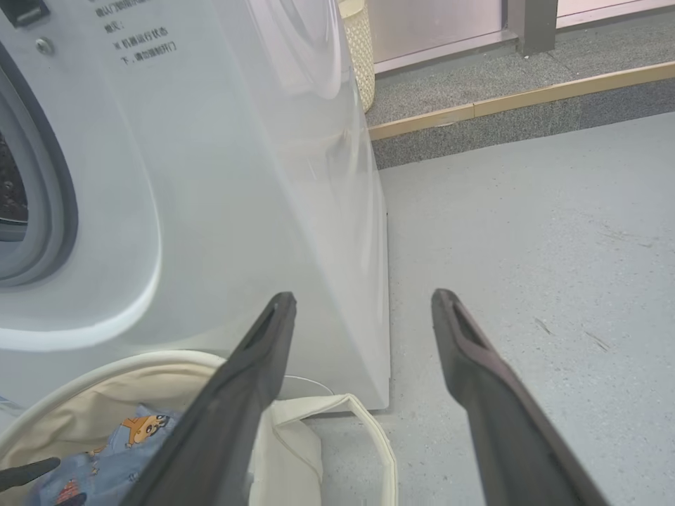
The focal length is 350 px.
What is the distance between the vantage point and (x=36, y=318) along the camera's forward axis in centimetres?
37.3

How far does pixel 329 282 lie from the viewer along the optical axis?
0.27 metres

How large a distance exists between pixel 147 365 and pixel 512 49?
1.13 metres

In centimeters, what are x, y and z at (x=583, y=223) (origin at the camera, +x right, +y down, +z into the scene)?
(44.0, -5.2, 58.8)

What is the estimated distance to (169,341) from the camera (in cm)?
34.4

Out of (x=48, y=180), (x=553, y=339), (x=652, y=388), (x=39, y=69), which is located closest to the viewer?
(x=39, y=69)

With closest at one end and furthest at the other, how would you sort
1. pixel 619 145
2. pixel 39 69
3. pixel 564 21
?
pixel 39 69 → pixel 619 145 → pixel 564 21

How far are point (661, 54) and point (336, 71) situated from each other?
2.637ft

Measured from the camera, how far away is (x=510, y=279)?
1.815 ft

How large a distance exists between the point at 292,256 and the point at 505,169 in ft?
2.28

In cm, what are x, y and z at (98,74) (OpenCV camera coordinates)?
(-11.5, -8.6, 17.2)

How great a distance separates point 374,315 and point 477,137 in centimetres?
62.3

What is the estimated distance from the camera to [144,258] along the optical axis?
0.29 meters

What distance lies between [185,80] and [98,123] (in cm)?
7.4

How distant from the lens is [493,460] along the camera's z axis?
0.213ft

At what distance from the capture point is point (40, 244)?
290 millimetres

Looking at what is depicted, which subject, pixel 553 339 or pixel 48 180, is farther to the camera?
pixel 553 339

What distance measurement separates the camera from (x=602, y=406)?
0.38 metres

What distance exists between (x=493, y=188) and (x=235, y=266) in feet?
2.12

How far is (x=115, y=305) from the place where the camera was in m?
0.34

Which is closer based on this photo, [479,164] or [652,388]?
[652,388]

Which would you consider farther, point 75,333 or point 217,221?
point 75,333

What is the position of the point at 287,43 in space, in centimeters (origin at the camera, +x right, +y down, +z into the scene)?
(-3.7, -15.5, 25.8)
